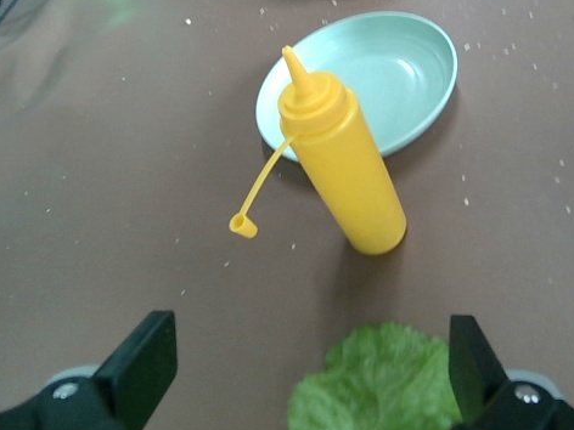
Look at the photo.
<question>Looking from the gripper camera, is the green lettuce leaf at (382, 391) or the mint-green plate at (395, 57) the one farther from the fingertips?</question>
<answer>the mint-green plate</answer>
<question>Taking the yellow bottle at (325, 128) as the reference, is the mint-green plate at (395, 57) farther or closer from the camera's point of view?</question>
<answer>farther</answer>
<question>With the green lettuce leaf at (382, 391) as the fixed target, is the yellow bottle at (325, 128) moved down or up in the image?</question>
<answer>down</answer>
